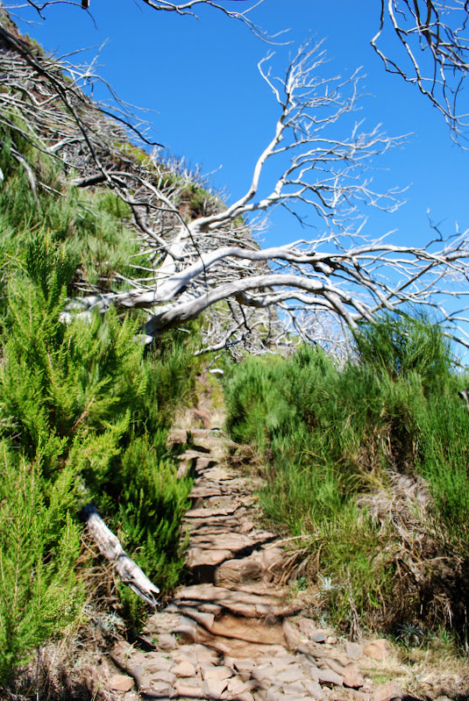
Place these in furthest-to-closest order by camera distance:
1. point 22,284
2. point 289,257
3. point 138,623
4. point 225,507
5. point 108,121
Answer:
1. point 108,121
2. point 289,257
3. point 225,507
4. point 138,623
5. point 22,284

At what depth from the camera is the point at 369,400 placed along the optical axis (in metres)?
3.77

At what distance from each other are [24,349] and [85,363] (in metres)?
0.43

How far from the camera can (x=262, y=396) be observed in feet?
21.9

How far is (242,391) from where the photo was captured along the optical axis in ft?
22.7

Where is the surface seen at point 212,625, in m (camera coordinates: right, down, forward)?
(-0.14, 1.75, 2.88)

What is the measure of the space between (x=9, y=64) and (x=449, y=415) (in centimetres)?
582

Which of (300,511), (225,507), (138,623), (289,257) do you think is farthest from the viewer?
(289,257)

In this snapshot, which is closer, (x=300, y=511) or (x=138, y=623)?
(x=138, y=623)

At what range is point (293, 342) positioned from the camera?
11086 millimetres

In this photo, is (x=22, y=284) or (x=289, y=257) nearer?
(x=22, y=284)

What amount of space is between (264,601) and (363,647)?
2.58 ft

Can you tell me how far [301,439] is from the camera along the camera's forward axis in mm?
4789

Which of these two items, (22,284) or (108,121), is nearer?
(22,284)

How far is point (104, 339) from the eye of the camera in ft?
8.82

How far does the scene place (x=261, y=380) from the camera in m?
6.94

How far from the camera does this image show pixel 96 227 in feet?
19.5

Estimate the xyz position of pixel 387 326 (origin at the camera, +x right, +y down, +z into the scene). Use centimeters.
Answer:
(140, -22, 415)

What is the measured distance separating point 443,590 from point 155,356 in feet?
15.3

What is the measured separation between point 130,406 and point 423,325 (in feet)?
8.57

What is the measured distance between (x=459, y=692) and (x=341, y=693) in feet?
1.79

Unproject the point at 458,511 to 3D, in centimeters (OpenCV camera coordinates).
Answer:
(123, 89, 249)

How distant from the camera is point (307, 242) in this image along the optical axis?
22.1 feet
